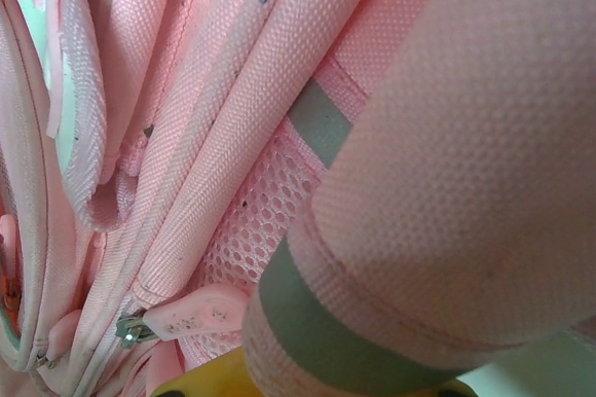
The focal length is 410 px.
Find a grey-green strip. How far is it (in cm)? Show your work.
Position in the image: (320, 123)
Edge pixels: (302, 137), (336, 109)
Size in the image = √((336 - 302)² + (137 - 109)²) = 44 px
Real size ≈ 1.0 cm
Distance = focal length · real size / size in the image = 410 · 1.0 / 44 = 9.3 cm
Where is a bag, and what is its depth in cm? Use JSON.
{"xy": [128, 168], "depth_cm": 11.1}
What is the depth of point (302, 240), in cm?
5.4
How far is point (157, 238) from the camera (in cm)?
11.1
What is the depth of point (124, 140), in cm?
10.9
